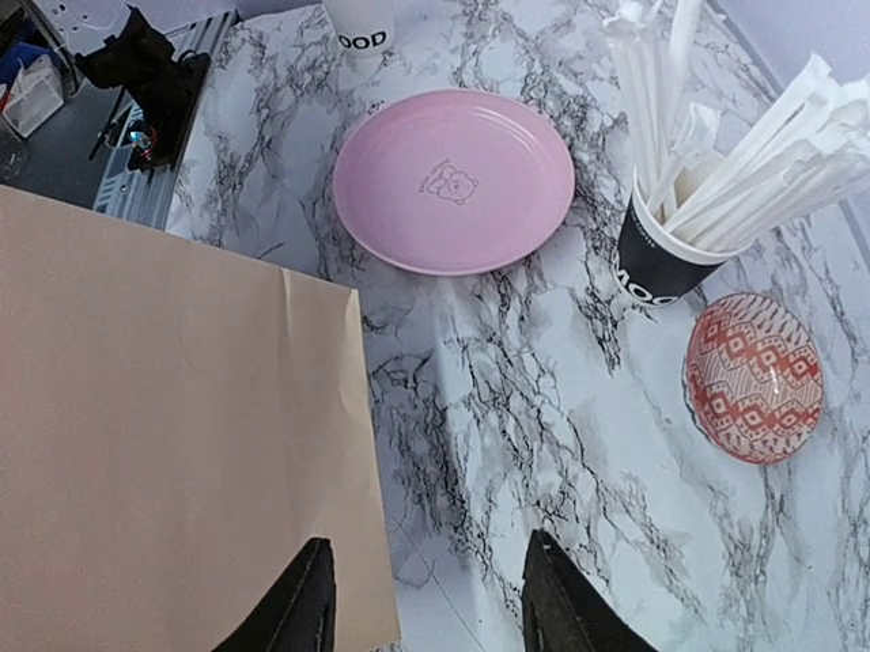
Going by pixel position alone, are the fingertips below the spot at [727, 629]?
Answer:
no
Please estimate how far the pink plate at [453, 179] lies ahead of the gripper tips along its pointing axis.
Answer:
about 34.0 cm
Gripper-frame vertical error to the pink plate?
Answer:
up by 2.8 cm
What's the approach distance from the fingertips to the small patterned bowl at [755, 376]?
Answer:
about 18.3 cm
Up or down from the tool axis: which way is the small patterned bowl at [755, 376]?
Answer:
down
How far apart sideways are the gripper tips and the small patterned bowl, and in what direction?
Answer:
right by 25.1 cm
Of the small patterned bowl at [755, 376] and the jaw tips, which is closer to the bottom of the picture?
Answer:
the jaw tips
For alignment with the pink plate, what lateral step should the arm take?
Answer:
right by 2.6 cm
